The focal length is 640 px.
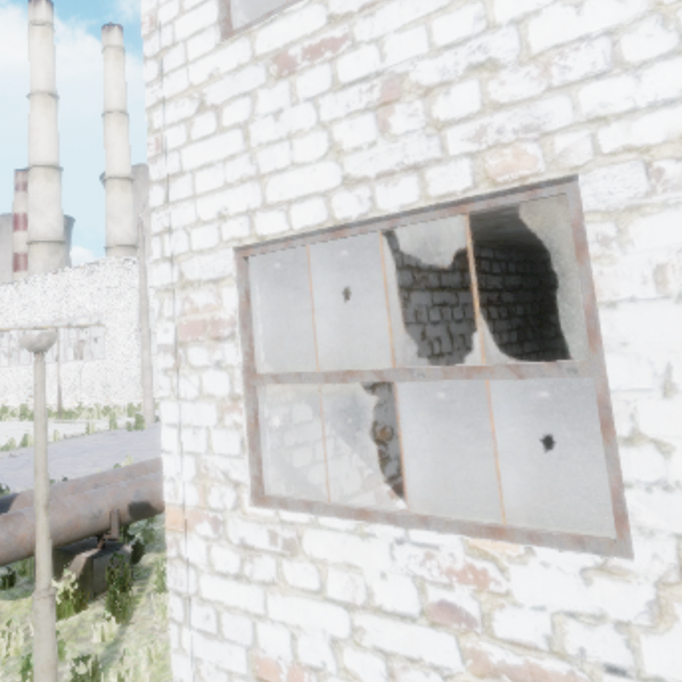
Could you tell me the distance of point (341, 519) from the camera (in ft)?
15.9

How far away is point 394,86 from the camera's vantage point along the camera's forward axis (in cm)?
430

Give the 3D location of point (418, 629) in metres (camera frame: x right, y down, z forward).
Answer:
(0.49, 1.83, 4.52)

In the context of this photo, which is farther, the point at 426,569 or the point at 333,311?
the point at 333,311

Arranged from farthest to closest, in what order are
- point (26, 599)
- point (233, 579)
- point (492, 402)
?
point (492, 402) > point (26, 599) > point (233, 579)

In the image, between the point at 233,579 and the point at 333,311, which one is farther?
the point at 333,311

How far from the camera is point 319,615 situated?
5.04m

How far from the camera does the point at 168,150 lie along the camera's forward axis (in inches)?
229

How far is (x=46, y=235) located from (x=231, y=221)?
162 ft

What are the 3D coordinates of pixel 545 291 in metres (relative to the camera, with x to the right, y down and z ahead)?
(4.16, -1.09, 13.18)

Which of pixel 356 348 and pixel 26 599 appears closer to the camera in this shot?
pixel 356 348

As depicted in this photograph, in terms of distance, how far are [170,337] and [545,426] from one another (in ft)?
28.8

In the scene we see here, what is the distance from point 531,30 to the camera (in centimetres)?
370

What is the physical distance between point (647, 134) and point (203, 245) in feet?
12.0

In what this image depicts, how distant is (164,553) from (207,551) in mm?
5032

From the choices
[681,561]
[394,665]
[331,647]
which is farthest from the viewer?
[331,647]

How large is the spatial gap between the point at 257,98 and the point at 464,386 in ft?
21.3

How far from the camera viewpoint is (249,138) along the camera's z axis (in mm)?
5171

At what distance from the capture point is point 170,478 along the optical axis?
6.02 metres

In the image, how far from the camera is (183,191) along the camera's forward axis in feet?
18.7

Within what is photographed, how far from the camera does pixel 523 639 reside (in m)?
4.09

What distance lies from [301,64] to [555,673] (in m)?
4.39

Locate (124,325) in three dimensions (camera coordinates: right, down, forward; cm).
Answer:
(-1120, -96, 3256)
